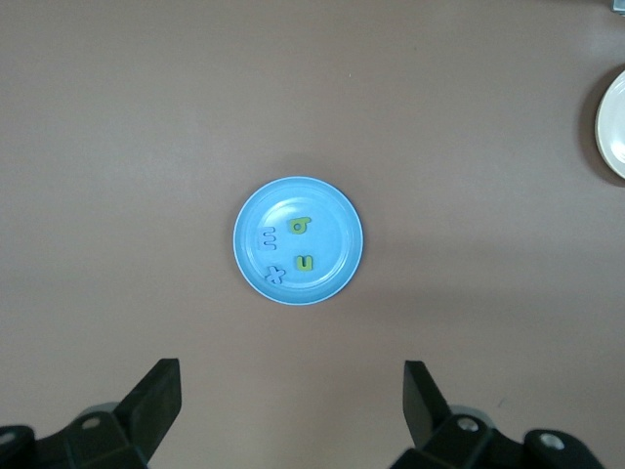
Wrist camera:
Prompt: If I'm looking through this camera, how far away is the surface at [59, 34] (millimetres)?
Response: 568

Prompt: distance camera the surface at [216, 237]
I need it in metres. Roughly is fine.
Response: 0.61

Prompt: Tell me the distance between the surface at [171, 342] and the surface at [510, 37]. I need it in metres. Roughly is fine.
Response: 0.73

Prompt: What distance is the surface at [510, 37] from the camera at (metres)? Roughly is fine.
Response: 0.58

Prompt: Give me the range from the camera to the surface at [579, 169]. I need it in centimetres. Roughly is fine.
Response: 61

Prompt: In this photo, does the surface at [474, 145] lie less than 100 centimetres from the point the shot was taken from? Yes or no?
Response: Yes.

